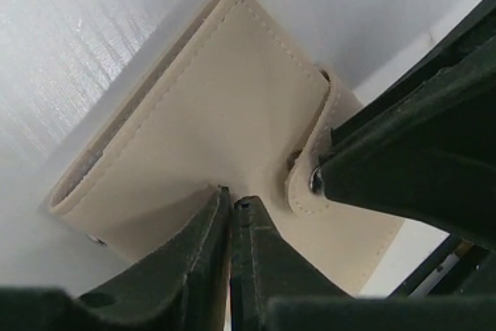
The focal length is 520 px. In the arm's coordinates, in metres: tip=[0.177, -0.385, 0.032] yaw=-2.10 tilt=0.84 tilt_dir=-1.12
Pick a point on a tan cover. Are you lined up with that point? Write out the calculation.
Tan cover: pixel (233, 109)
Spot straight below the gripper: (231, 208)
Gap right in the image ≈ 0.002 m
Gap up in the image ≈ 0.028 m
Image right, in the arm's axes = (cos(yaw), sin(yaw)) = (cos(-2.10), sin(-2.10)) = (-0.505, -0.863)
Image up, in the arm's axes = (-sin(yaw), cos(yaw)) = (0.863, -0.505)
Move = gap right × image right + gap up × image up = 0.002 × (-0.505, -0.863) + 0.028 × (0.863, -0.505) = (0.023, -0.016) m
Goal = tip + move = (0.177, -0.385) + (0.023, -0.016) = (0.200, -0.401) m
Distance to move = √(0.023² + (-0.016)²) = 0.028 m
Lined up (within 0.02 m)? 0.028 ≥ 0.02, so no
